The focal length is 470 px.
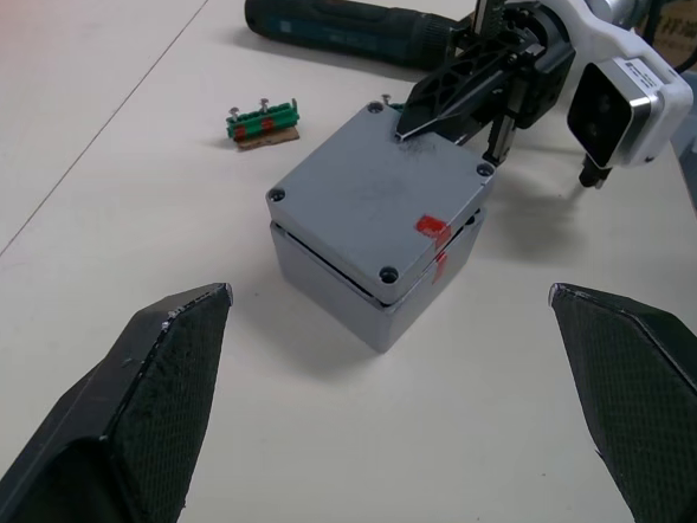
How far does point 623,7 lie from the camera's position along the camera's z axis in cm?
25.3

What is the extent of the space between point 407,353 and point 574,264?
108mm

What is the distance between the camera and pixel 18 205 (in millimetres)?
279

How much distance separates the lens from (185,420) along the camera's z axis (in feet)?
0.246

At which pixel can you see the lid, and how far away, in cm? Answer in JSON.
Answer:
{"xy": [378, 195], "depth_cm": 19.7}

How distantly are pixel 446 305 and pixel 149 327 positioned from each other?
0.604ft

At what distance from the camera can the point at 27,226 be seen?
10.60 inches

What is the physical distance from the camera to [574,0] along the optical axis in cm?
23.0

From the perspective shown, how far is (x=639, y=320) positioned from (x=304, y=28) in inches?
13.69

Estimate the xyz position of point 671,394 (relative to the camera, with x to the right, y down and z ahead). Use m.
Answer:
(0.045, 0.019, 0.064)

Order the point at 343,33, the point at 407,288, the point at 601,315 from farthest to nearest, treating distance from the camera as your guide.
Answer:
1. the point at 343,33
2. the point at 407,288
3. the point at 601,315

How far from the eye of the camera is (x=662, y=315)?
2.93 inches

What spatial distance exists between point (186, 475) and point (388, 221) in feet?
0.435

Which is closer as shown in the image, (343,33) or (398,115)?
(398,115)

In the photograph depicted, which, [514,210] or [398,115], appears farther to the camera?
[514,210]

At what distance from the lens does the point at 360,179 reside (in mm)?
202

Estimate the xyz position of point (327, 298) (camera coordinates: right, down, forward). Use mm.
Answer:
(-10, 18, 222)

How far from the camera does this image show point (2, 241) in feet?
0.860
